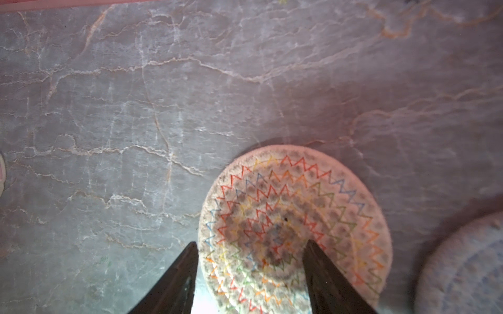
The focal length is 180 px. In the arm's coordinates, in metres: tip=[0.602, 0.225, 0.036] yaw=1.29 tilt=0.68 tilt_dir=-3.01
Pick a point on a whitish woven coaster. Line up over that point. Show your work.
Whitish woven coaster: at (294, 201)
Spot straight below the gripper: (251, 246)
Gap right in the picture ≈ 0.025 m
Gap up in the picture ≈ 0.025 m
Picture right, in the arm's axes = (cos(yaw), sin(yaw)) = (cos(1.29), sin(1.29)) = (0.277, 0.961)
Picture up, in the arm's axes = (-sin(yaw), cos(yaw)) = (-0.961, 0.277)
Move = gap right × picture right + gap up × picture up = 0.025 × (0.277, 0.961) + 0.025 × (-0.961, 0.277) = (-0.017, 0.031) m
Goal = tip + move = (0.602, 0.225) + (-0.017, 0.031) = (0.585, 0.256) m
Length of the move = √((-0.017)² + 0.031²) = 0.035 m
Lined up before moving (within 0.02 m)? 0.035 ≥ 0.02, so no
